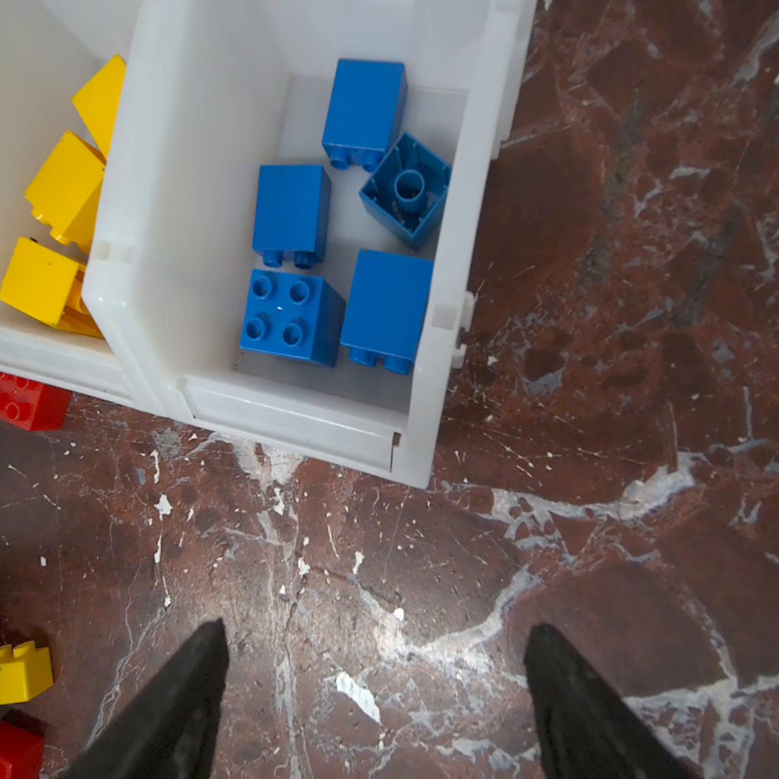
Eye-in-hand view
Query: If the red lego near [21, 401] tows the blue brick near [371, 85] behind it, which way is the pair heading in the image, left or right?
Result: left
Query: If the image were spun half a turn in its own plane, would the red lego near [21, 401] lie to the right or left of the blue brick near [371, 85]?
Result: right
